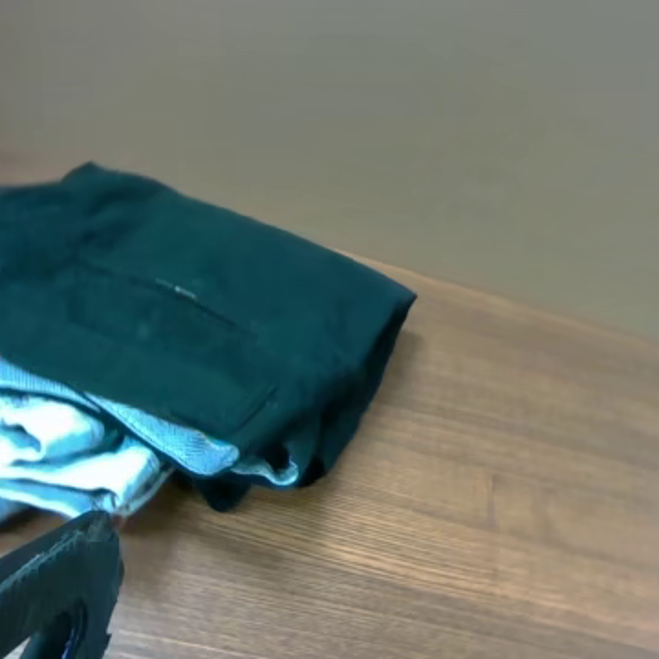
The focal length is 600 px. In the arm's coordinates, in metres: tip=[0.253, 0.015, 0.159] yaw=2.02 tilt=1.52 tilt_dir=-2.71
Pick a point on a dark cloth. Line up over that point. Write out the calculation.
Dark cloth: pixel (149, 299)
Going straight down, the gripper lands: below the image
Gap right in the image: about -0.118 m
Gap up in the image: about 0.225 m
Image right, in the arm's axes = (cos(yaw), sin(yaw)) = (cos(2.02), sin(2.02)) = (-0.434, 0.901)
Image up, in the arm's axes = (-sin(yaw), cos(yaw)) = (-0.901, -0.434)
Move = gap right * image right + gap up * image up = -0.118 * (-0.434, 0.901) + 0.225 * (-0.901, -0.434) = (-0.152, -0.204) m
New position = tip + move = (0.253, 0.015) + (-0.152, -0.204) = (0.101, -0.189) m
Distance to move = sqrt((-0.152)^2 + (-0.204)^2) = 0.254 m
Lined up before the move (within 0.02 m)? 0.254 >= 0.02, so no
